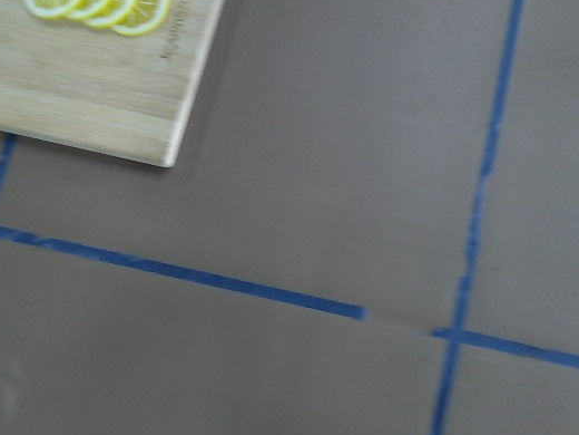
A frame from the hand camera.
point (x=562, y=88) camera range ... 43.9 centimetres
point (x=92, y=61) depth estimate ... 43.2 centimetres
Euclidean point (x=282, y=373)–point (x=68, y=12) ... 34.5 centimetres
